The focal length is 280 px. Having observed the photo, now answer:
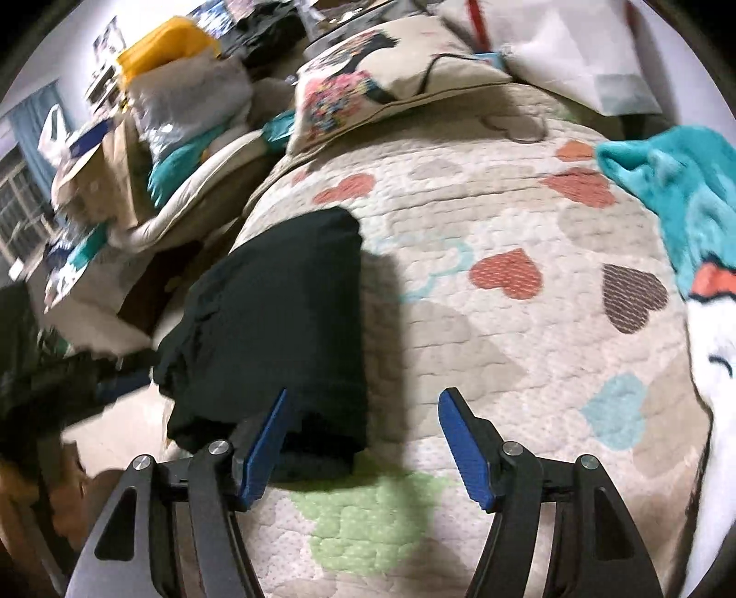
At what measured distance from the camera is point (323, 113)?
0.37m

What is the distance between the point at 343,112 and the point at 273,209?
0.20m

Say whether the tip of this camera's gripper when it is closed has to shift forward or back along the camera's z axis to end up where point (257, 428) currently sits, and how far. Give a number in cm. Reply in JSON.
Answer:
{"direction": "back", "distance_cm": 4.3}

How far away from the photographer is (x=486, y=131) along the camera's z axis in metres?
0.35

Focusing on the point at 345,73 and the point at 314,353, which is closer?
the point at 314,353

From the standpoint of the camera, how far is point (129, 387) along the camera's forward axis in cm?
17.7

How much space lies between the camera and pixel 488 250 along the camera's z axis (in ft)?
0.76

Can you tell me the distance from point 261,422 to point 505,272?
21.2 centimetres

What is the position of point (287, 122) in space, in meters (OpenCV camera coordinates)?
(-0.164, -0.419, 0.491)

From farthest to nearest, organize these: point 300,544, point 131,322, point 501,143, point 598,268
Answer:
point 131,322 → point 501,143 → point 598,268 → point 300,544

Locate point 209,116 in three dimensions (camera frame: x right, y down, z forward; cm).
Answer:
(-41.0, -53.5, 52.8)

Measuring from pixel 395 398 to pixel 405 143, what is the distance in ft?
1.27

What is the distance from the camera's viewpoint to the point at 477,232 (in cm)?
25.0

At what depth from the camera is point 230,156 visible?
461 millimetres

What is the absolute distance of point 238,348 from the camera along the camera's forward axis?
173 mm

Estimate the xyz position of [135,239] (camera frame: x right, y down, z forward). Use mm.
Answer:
(-664, -224, 600)

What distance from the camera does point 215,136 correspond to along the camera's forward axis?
0.56 metres

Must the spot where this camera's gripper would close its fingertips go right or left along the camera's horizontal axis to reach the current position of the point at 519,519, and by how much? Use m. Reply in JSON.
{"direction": "right", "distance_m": 0.035}

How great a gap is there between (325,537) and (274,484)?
0.05 metres

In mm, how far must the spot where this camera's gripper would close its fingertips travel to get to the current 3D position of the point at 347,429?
24

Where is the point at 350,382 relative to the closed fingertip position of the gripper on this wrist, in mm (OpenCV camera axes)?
(-8, -2, 17)

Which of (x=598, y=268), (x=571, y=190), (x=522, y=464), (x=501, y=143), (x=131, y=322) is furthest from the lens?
(x=131, y=322)

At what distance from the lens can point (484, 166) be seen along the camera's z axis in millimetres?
309

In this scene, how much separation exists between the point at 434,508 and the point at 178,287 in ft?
4.31

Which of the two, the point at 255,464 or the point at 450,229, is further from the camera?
the point at 450,229

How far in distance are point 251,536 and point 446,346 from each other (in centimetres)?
19.5

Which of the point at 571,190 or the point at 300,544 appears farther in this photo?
the point at 571,190
